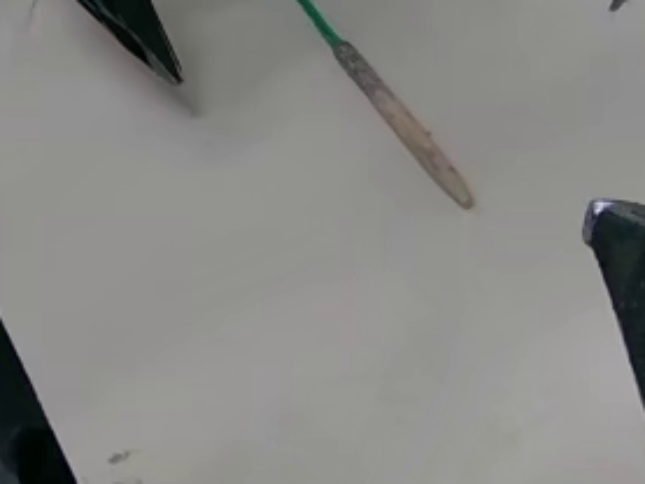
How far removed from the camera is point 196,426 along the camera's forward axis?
18.5 cm

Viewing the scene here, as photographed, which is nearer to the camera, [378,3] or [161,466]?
[161,466]

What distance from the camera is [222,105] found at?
0.225 m

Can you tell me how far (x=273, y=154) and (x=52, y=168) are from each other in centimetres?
5.6

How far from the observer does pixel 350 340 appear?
19.1cm

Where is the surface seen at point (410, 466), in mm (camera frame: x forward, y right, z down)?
(176, 16, 41)

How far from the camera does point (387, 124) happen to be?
0.715 ft

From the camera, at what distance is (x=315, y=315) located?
0.640ft

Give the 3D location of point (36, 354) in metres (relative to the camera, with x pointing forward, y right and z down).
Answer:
(0.196, -0.063, 0.025)

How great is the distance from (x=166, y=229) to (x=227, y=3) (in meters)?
0.071

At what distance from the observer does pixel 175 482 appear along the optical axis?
18.0cm

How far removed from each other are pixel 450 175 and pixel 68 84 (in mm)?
102

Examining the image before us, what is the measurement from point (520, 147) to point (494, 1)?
0.045 meters

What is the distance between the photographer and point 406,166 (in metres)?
0.212

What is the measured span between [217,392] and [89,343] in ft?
0.103

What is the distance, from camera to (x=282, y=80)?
0.747ft

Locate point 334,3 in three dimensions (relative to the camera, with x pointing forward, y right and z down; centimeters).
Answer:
(23.9, 0.3, -6.3)

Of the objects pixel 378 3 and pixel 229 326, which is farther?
pixel 378 3

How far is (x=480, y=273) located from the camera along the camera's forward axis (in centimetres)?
19.6

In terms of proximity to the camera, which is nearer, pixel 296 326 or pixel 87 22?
pixel 296 326

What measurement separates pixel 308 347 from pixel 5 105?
0.107m
